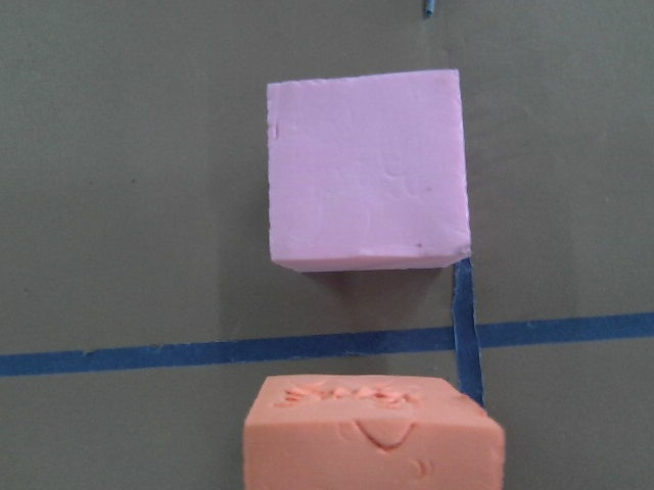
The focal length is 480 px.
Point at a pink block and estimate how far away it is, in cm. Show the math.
Position in the image: (366, 157)
Endpoints: (268, 179), (464, 167)
Apparent size = √((464 - 268)² + (179 - 167)²) = 196 px
Actual size ≈ 6.1 cm
Distance from the camera = focal length · actual size / apparent size = 480 · 6.1 / 196 = 14.9 cm
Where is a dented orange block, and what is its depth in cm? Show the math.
Position in the image: (321, 431)
Endpoints: (244, 432), (503, 432)
Apparent size = 503 - 244 = 259 px
Actual size ≈ 6.7 cm
Distance from the camera = focal length · actual size / apparent size = 480 · 6.7 / 259 = 12.4 cm
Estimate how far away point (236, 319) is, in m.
0.205
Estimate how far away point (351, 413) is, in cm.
12.3
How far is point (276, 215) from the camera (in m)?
0.149
